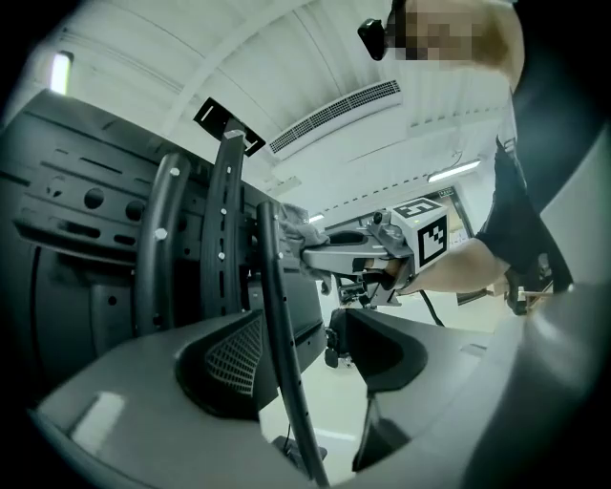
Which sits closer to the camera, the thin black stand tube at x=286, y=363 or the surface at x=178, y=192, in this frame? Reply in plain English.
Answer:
It's the surface at x=178, y=192.
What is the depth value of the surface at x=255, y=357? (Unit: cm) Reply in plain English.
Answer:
7.7cm, roughly.
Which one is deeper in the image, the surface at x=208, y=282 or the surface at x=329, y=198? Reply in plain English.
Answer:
The surface at x=329, y=198 is deeper.
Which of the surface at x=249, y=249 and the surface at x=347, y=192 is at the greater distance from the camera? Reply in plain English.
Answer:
The farther one is the surface at x=347, y=192.
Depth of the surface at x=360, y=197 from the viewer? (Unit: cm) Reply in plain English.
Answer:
The surface at x=360, y=197 sits about 331.3cm away.
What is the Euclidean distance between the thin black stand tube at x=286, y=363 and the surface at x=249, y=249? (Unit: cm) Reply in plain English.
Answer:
About 25.3cm.
